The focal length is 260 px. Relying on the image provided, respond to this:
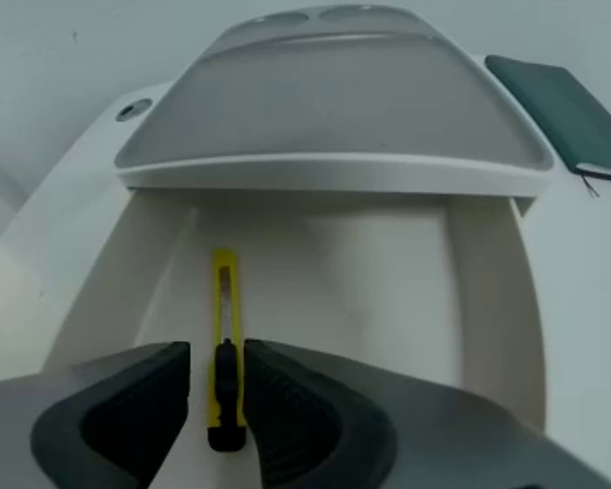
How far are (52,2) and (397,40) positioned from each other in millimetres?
530

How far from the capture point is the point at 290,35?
0.18 meters

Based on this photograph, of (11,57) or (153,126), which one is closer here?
(153,126)

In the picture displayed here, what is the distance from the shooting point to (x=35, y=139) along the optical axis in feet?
0.97

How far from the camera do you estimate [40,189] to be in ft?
0.74

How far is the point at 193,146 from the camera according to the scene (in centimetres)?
10.9

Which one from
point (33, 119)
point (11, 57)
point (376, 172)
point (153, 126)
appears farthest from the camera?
point (33, 119)

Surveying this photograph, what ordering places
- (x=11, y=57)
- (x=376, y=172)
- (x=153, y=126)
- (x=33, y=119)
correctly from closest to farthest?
(x=376, y=172)
(x=153, y=126)
(x=11, y=57)
(x=33, y=119)

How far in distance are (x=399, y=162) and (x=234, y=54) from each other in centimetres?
16.7

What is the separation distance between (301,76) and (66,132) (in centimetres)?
51.6

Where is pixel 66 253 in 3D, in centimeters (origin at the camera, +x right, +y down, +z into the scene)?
(-21.2, 1.4, 17.0)

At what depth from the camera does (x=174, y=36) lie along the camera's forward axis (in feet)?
1.23

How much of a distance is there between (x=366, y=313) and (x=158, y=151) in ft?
0.45

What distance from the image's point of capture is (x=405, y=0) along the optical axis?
1.437ft

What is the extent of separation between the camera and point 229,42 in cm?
19.1

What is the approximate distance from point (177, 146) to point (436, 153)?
115 mm

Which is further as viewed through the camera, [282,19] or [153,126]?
[282,19]

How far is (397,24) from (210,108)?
0.611 feet

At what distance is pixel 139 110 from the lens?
0.31m

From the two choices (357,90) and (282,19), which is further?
(282,19)

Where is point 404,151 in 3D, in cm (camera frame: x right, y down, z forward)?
(4.0, -3.5, 10.0)

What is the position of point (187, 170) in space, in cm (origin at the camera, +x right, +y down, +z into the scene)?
(-5.0, -3.2, 10.2)

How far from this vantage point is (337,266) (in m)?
0.15
